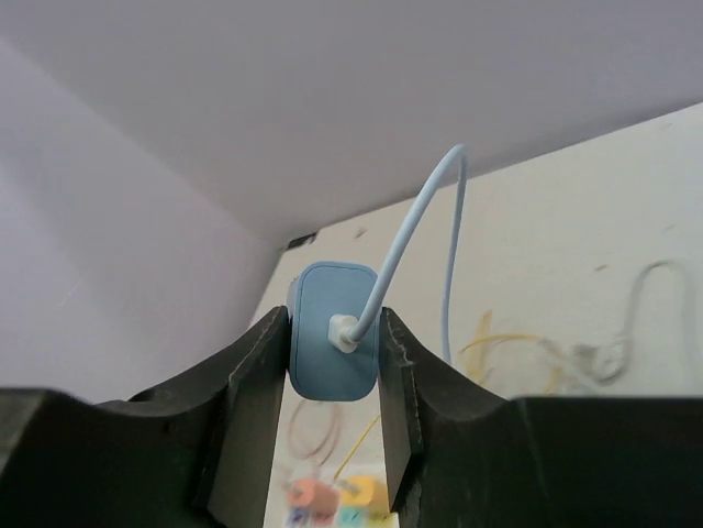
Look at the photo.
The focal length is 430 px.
Distance from camera to the surface at (380, 314) minus distance to the surface at (540, 462): what is it?
(A) 0.103 m
(B) 0.188 m
Answer: (A) 0.103 m
What's the z-distance of the surface at (590, 96) from the camera?
(A) 0.553 m
(B) 0.977 m
Answer: (A) 0.553 m
If you measured straight from the surface at (540, 462) to the surface at (92, 466) with a ruler, what would you get?
(A) 0.074 m
(B) 0.043 m
Answer: (B) 0.043 m
distance from camera to the surface at (10, 183)?
(A) 0.730 m
(B) 1.543 m
(C) 1.061 m
Answer: (A) 0.730 m
Report the depth value at the surface at (664, 50).
(A) 0.480 m
(B) 0.849 m
Answer: (A) 0.480 m
Relative to the camera, is the surface at (337, 330) nearer than the surface at (92, 466)?
(A) Yes
(B) No
Answer: (B) No
